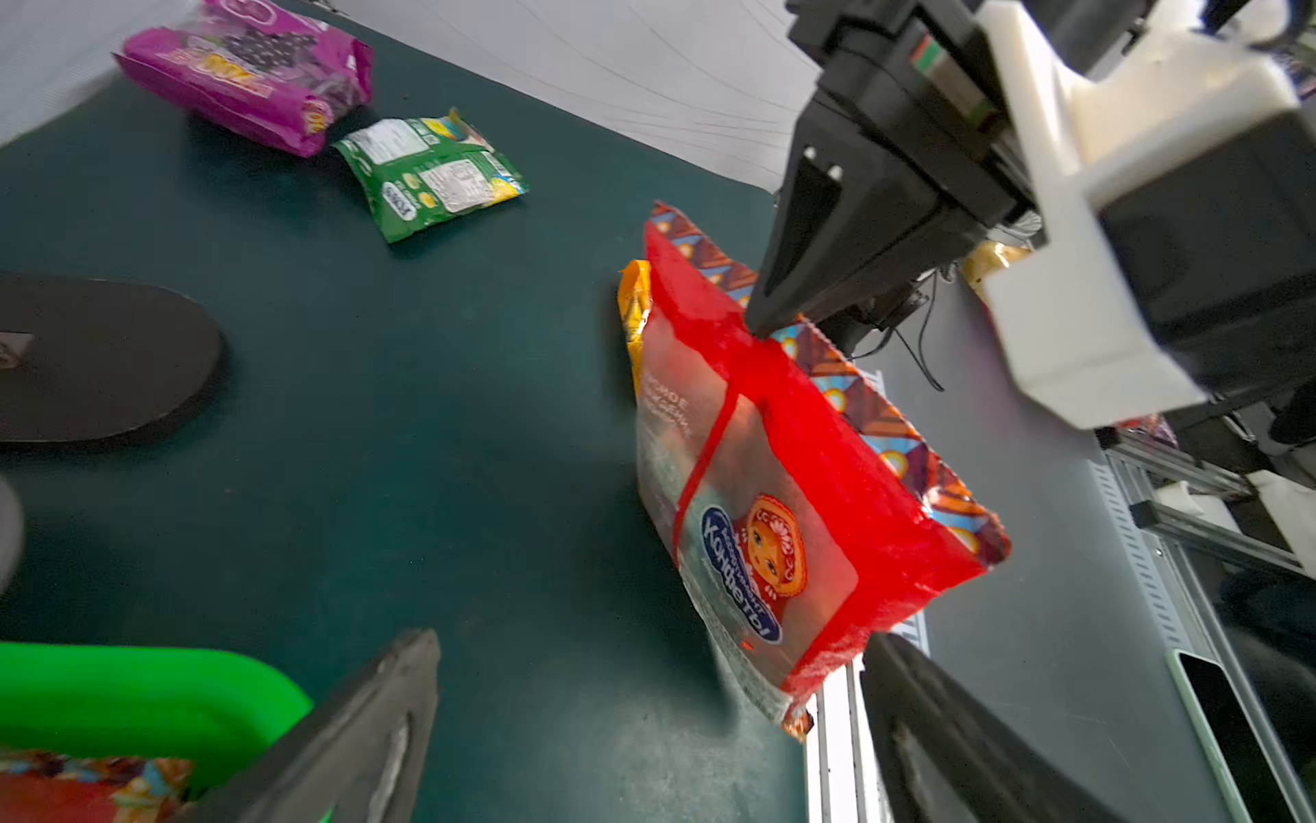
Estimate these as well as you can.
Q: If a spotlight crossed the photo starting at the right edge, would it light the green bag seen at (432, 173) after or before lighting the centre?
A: after
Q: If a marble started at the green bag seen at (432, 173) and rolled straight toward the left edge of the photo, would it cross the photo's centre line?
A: no
